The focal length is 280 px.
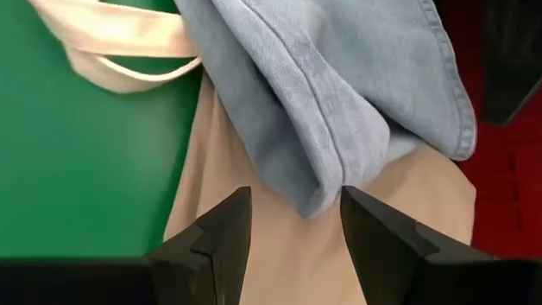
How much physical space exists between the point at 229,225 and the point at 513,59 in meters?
0.182

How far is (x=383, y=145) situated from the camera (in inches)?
6.58

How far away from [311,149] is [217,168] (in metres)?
0.061

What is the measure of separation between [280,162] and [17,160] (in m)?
0.132

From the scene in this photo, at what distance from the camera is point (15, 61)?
0.137 meters

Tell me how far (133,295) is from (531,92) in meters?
0.209

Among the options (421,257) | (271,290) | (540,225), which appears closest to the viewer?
(421,257)

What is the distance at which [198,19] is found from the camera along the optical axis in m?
0.162

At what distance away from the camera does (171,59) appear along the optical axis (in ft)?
0.568

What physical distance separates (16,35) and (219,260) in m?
0.161

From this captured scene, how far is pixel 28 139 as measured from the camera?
0.138 metres

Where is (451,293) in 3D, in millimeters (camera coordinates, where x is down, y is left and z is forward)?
(27, -35, 53)

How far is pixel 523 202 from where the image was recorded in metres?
0.311

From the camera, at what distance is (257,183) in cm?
17.9

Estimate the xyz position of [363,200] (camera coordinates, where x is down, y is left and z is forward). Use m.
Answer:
(0.016, -0.030, 0.090)

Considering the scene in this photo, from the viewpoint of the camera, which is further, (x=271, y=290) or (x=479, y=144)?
(x=479, y=144)

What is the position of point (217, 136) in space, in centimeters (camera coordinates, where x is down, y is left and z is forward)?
(-1.0, 3.2, 17.1)

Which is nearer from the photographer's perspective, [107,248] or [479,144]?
[107,248]

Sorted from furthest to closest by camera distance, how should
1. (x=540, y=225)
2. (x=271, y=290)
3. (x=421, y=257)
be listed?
(x=540, y=225), (x=271, y=290), (x=421, y=257)

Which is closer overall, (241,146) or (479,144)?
(241,146)

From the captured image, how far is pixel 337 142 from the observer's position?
0.483 ft

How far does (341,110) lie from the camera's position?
15.2 cm

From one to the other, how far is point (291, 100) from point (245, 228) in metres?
0.076
